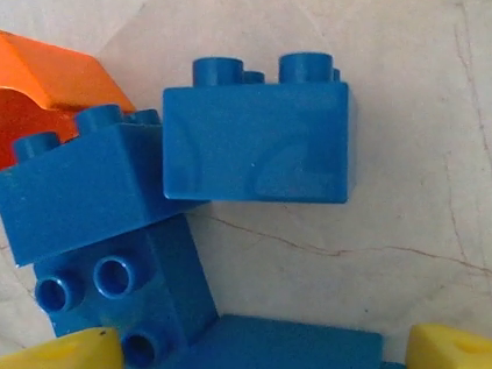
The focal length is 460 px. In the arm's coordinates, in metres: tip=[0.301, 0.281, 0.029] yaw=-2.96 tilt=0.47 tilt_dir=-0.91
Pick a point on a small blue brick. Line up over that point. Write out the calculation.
Small blue brick: at (137, 283)
Where the gripper would land: (262, 349)
Gap right in the image ≈ -0.024 m
Gap up in the image ≈ 0.015 m
Image right, in the arm's axes = (cos(yaw), sin(yaw)) = (cos(-2.96), sin(-2.96)) = (-0.984, -0.181)
Image up, in the arm's axes = (-sin(yaw), cos(yaw)) = (0.181, -0.984)
Move = gap right · image right + gap up · image up = -0.024 · (-0.984, -0.181) + 0.015 · (0.181, -0.984) = (0.026, -0.010) m
New position = tip + move = (0.301, 0.281) + (0.026, -0.010) = (0.327, 0.271) m
Distance to move = √(0.026² + (-0.010)²) = 0.028 m
Already lined up (within 0.02 m)? 0.028 ≥ 0.02, so no
